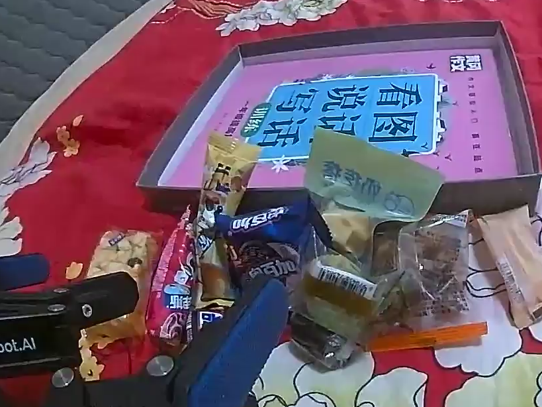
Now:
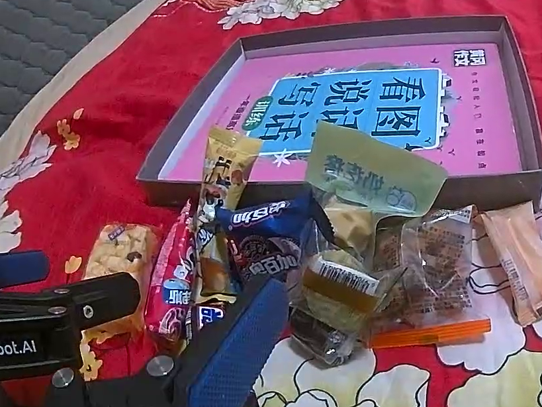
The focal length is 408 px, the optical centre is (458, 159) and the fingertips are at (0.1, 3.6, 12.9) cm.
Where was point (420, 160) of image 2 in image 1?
[417, 166]
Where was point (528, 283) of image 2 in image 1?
[524, 286]
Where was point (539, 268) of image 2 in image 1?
[534, 271]
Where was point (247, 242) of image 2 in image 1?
[247, 248]
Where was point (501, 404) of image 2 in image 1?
[498, 405]
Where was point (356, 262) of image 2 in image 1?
[354, 267]
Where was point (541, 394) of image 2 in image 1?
[538, 395]
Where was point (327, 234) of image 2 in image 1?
[326, 240]
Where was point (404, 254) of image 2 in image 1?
[401, 258]
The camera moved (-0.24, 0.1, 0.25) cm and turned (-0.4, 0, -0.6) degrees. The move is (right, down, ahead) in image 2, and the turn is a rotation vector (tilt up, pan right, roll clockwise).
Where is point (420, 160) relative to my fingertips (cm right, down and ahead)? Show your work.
In image 1: (417, 166)
Lens distortion: small
Corrected for the turn = (417, 166) rotated by (0.4, 0, 0.6) degrees = (417, 163)
Disparity in x = 417 - 420 = -3 px, too small to triangulate
Estimated depth ≈ 22.3 cm
Right of the camera = (x - centre x) · depth / focal length = (420 - 458) · 22.3 / 408 = -2.1 cm
Down from the camera = (y - centre y) · depth / focal length = (160 - 159) · 22.3 / 408 = 0.1 cm
Offset = (right, down, depth) - fingertips = (-2.1, 0.1, 22.3) - (0.1, 3.6, 12.9) = (-2.2, -3.5, 9.4) cm
If I closed now, would that point be between the fingertips? no
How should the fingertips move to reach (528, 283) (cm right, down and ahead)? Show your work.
In image 1: (524, 286)
Lens distortion: small
Corrected for the turn = (524, 286) rotated by (0.4, 0, 0.6) degrees = (523, 284)
Disparity in x = 523 - 528 = -5 px, too small to triangulate
Estimated depth ≈ 20.6 cm
Right of the camera ≈ 3.7 cm
Down from the camera ≈ 6.5 cm
Offset = (right, down, depth) - fingertips = (3.7, 6.5, 20.6) - (0.1, 3.6, 12.9) = (3.6, 2.9, 7.7) cm
If I closed now, would that point be between the fingertips? no
